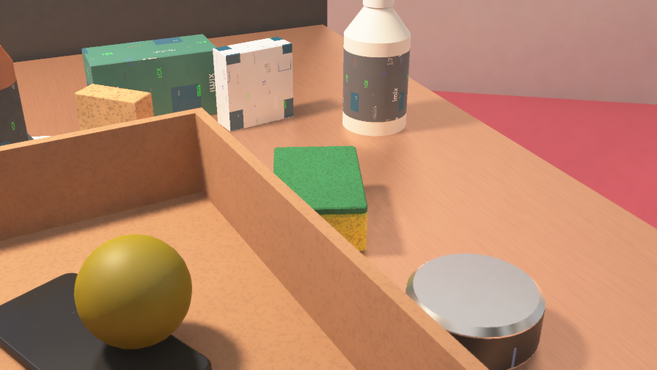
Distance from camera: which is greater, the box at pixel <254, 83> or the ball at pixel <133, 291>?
The box.
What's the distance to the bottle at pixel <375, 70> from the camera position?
About 71.2 centimeters.
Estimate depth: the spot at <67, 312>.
About 47.1 centimeters.
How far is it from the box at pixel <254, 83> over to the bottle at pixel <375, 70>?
About 12.4 centimeters.
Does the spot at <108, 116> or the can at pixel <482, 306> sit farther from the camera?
The spot at <108, 116>.
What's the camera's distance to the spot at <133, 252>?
About 41.3 centimeters.
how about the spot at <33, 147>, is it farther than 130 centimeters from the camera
No.
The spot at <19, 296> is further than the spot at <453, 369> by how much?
About 14.3 centimeters.
